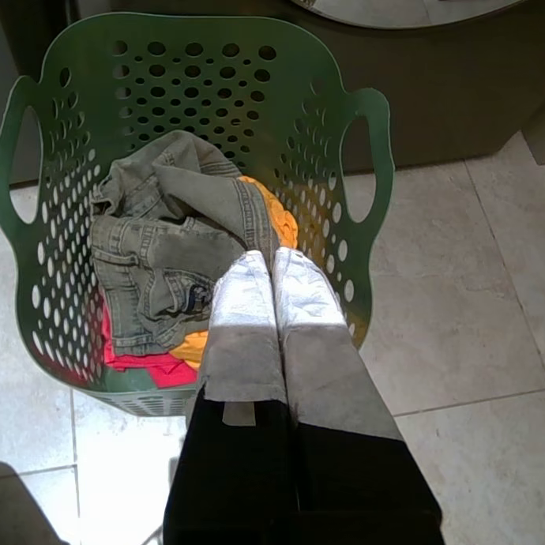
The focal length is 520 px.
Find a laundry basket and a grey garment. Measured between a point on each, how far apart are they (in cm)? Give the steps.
Laundry basket: pixel (231, 80), depth ~ 57.7 cm
Grey garment: pixel (182, 218), depth ~ 61.4 cm
Difference in the image plane ~ 16.1 cm
Depth difference = 61.4 - 57.7 = 3.7 cm
Distance = sqrt(difference in the image plane**2 + depth difference**2) = sqrt(16.1**2 + 3.7**2) = 16.5 cm
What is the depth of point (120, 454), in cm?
63.1
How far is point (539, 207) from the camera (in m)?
0.844
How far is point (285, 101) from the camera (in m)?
0.590
